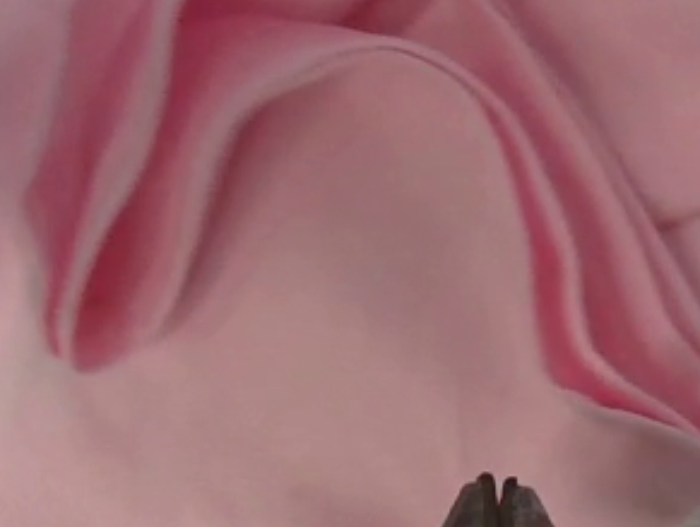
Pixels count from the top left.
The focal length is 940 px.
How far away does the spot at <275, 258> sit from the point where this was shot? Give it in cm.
19.1cm.

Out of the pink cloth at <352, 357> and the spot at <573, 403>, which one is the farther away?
The pink cloth at <352, 357>.

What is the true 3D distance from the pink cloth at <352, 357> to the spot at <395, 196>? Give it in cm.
3.4cm.

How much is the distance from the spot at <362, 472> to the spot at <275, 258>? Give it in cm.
4.6cm.

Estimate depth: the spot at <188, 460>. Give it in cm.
21.3cm.

